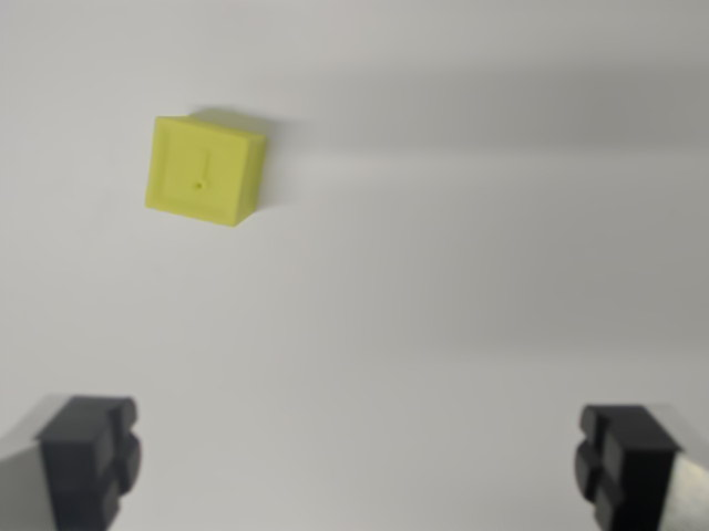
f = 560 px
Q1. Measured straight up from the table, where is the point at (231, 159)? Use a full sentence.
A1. The point at (231, 159) is 4.9 centimeters above the table.

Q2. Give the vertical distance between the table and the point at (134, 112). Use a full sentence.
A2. Relative to the table, the height of the point at (134, 112) is 0.0 centimeters.

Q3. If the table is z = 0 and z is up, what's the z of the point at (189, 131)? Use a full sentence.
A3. The point at (189, 131) is 4.9 centimeters above the table.

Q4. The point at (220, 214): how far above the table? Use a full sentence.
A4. The point at (220, 214) is 5.1 centimeters above the table.

